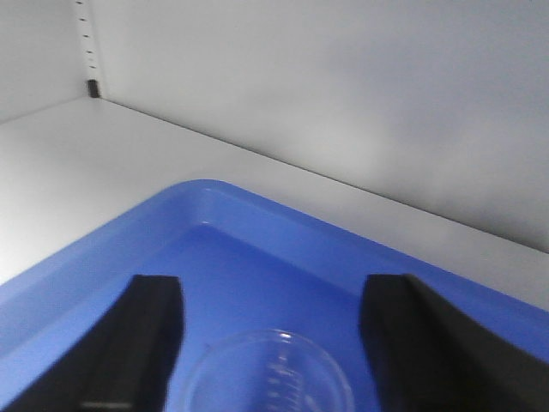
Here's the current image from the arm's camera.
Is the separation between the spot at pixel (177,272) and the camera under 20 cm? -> no
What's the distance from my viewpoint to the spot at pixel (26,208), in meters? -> 0.384 m
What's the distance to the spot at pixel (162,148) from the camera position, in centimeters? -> 48.5 cm
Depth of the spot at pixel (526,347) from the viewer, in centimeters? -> 25.3 cm
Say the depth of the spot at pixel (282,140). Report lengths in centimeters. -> 44.9 cm
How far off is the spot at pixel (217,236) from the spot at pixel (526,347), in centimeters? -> 22.3 cm
